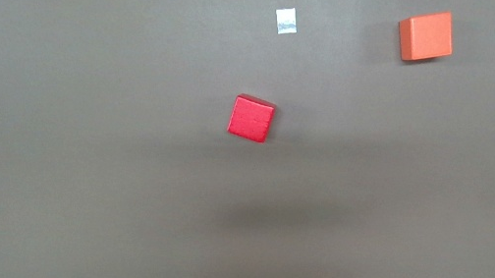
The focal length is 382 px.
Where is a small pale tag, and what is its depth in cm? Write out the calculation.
Pixel: (286, 20)
Endpoints: (286, 9), (286, 33)
Apparent size = 33 − 9 = 24 px
Physical size ≈ 3.0 cm
Distance from the camera = focal length × physical size / apparent size = 382 × 3.0 / 24 = 47.8 cm
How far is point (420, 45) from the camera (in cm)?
46.2
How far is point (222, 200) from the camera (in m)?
0.56
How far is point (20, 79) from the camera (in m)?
0.50
